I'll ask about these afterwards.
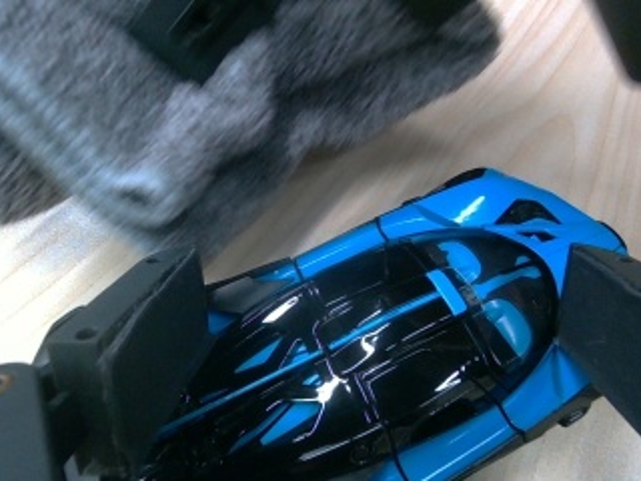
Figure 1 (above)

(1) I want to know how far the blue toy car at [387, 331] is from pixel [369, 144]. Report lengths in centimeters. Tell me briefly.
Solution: The distance is about 9.3 centimeters.
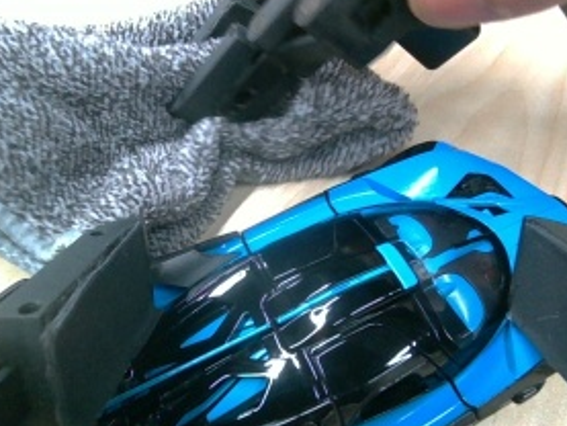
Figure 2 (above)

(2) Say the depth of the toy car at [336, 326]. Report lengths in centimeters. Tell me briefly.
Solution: About 9.4 centimeters from the camera.
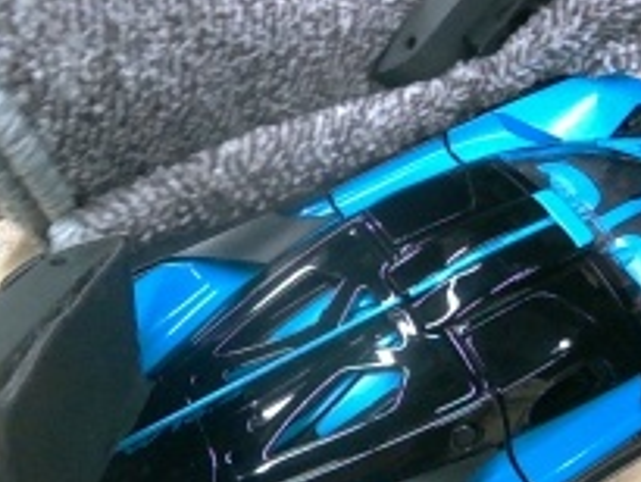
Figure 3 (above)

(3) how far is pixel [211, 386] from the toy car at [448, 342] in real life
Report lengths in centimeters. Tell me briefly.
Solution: ~3.1 centimeters
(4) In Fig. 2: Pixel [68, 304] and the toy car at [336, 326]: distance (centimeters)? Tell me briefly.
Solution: Straight line: 5.3 centimeters.
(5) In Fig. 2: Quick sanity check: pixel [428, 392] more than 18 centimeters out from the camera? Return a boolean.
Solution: false
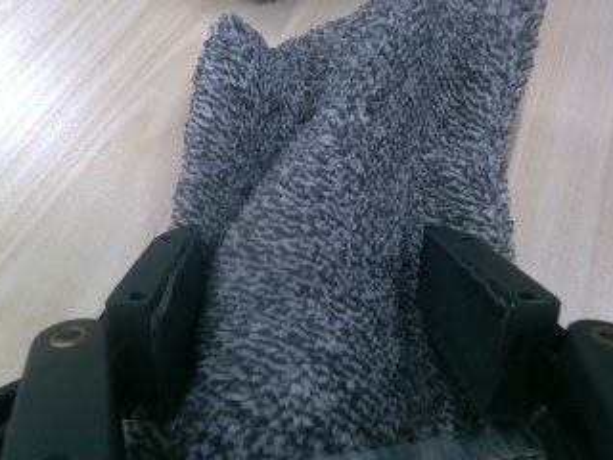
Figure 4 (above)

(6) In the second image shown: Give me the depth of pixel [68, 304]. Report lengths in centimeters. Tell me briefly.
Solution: The depth is 6.3 centimeters.
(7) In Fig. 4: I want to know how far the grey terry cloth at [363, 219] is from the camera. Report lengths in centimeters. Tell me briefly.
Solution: 9.5 centimeters from the camera.
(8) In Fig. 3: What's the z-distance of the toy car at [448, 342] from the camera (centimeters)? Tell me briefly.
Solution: 8.7 centimeters.
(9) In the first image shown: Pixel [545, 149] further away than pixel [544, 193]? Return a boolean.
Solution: true
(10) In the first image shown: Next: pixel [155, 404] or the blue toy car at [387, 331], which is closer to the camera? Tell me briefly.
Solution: I'd say pixel [155, 404].
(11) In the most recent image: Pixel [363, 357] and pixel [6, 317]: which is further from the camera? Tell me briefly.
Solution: Pixel [6, 317], it's more distant.
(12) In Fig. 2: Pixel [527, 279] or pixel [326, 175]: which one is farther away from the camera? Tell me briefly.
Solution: Pixel [326, 175] sits farther back.
